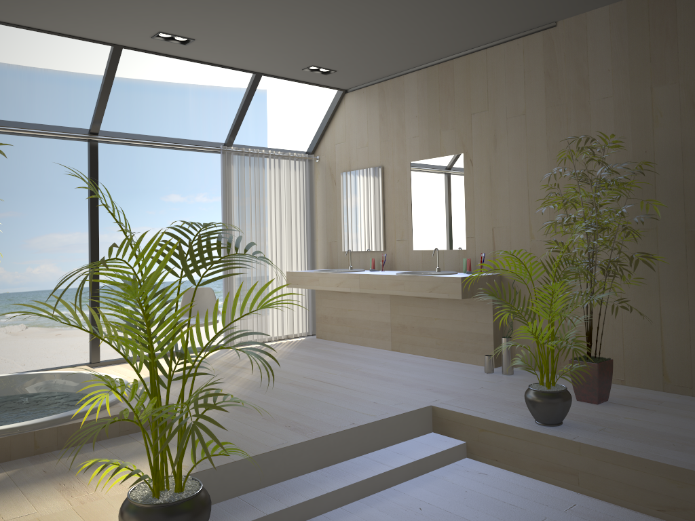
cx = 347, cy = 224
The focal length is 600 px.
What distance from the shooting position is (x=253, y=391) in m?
4.37

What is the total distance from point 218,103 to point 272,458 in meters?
14.7

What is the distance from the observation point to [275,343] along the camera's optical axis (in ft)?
21.3

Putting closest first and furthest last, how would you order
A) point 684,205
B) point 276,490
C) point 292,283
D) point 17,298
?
point 276,490
point 684,205
point 292,283
point 17,298

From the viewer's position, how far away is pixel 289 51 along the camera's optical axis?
5.27 m

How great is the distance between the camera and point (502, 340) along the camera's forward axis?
186 inches

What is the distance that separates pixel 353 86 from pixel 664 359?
399 cm

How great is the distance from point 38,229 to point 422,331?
39.7 feet

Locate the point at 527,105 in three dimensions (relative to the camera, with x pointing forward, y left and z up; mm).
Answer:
(4893, -1467, 969)

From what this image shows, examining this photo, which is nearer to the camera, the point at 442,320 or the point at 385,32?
the point at 385,32

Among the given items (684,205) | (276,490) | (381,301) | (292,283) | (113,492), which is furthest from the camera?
(292,283)

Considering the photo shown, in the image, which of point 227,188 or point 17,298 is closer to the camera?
point 227,188

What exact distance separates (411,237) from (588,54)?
2284mm

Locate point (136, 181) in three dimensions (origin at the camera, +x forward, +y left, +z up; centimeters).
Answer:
(1567, 550, 112)

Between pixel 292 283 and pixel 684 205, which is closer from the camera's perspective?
pixel 684 205

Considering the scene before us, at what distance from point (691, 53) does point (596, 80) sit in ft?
2.13

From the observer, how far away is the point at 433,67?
5.66m

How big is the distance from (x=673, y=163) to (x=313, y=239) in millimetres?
3911

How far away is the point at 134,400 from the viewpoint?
3677mm

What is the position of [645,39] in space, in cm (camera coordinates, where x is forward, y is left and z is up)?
(418, -208, 129)

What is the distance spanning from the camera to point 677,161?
402 centimetres

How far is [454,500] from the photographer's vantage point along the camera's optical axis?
3.06m

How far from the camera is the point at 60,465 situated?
295 centimetres
